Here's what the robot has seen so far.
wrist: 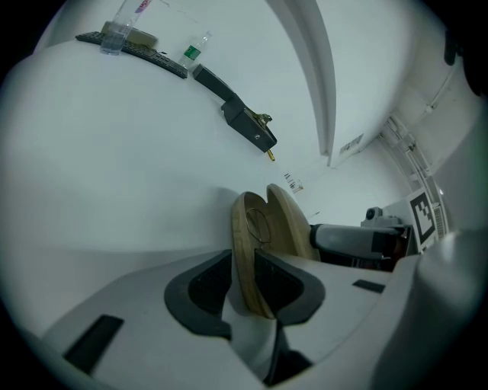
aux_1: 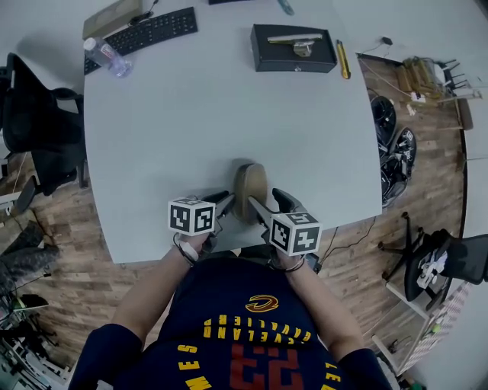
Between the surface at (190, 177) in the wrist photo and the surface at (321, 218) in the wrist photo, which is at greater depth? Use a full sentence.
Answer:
Ranking the surface at (190, 177) in the wrist photo and the surface at (321, 218) in the wrist photo by depth, the farther comes out as the surface at (321, 218) in the wrist photo.
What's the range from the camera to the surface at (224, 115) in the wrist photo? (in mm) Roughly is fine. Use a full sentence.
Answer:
From where the picture was taken, the surface at (224, 115) in the wrist photo is about 355 millimetres away.
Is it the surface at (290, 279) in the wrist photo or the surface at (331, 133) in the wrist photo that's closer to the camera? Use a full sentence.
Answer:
Of the surface at (290, 279) in the wrist photo and the surface at (331, 133) in the wrist photo, nearest the camera position is the surface at (290, 279) in the wrist photo.
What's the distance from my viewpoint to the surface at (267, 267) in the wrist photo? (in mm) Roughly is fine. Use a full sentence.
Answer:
Along the camera's viewing axis, the surface at (267, 267) in the wrist photo is 80 millimetres out.
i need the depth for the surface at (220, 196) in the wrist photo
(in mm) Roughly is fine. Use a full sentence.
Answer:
The estimated depth of the surface at (220, 196) in the wrist photo from the camera is 155 millimetres.
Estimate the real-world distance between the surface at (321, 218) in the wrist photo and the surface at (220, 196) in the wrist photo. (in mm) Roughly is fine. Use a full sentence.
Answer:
The surface at (321, 218) in the wrist photo and the surface at (220, 196) in the wrist photo are 2933 millimetres apart.
